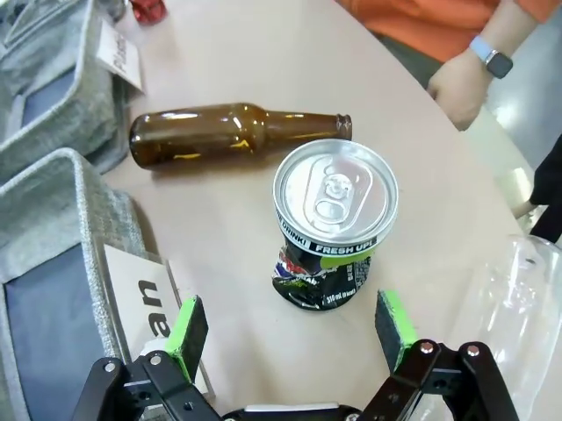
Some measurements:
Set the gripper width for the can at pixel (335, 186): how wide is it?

About 4.7 centimeters.

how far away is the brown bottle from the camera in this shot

Its depth is about 25.5 centimeters.

